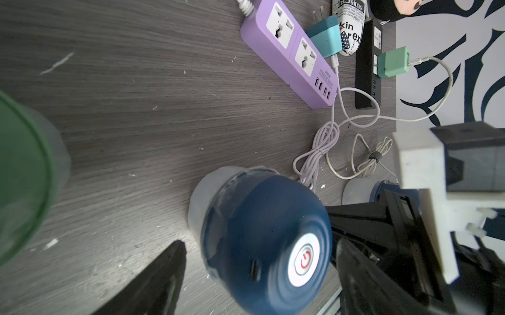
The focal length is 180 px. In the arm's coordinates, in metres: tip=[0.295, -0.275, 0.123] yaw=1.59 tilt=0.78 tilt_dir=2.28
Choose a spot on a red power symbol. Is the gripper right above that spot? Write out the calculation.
Red power symbol: pixel (307, 252)
Where the gripper would land: (257, 251)
Gap right in the image ≈ 0.026 m
Gap up in the image ≈ -0.003 m
Image right, in the arm's axes = (cos(yaw), sin(yaw)) = (cos(1.59), sin(1.59)) = (-0.019, 1.000)
Image up, in the arm's axes = (-sin(yaw), cos(yaw)) = (-1.000, -0.019)
Move = gap right × image right + gap up × image up = 0.026 × (-0.019, 1.000) + (-0.003) × (-1.000, -0.019) = (0.003, 0.026) m
New position = tip + move = (0.295, -0.275) + (0.003, 0.026) = (0.298, -0.249) m
Length of the move = √(0.003² + 0.026²) = 0.026 m
Lined up (within 0.02 m)? 0.026 ≥ 0.02, so no
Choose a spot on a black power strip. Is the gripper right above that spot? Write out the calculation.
Black power strip: pixel (369, 51)
Where the gripper would land: (257, 251)
Gap right in the image ≈ 0.326 m
Gap up in the image ≈ 0.231 m
Image right, in the arm's axes = (cos(yaw), sin(yaw)) = (cos(1.59), sin(1.59)) = (-0.019, 1.000)
Image up, in the arm's axes = (-sin(yaw), cos(yaw)) = (-1.000, -0.019)
Move = gap right × image right + gap up × image up = 0.326 × (-0.019, 1.000) + 0.231 × (-1.000, -0.019) = (-0.237, 0.322) m
New position = tip + move = (0.295, -0.275) + (-0.237, 0.322) = (0.058, 0.047) m
Length of the move = √((-0.237)² + 0.322²) = 0.400 m
Lined up (within 0.02 m)? 0.400 ≥ 0.02, so no
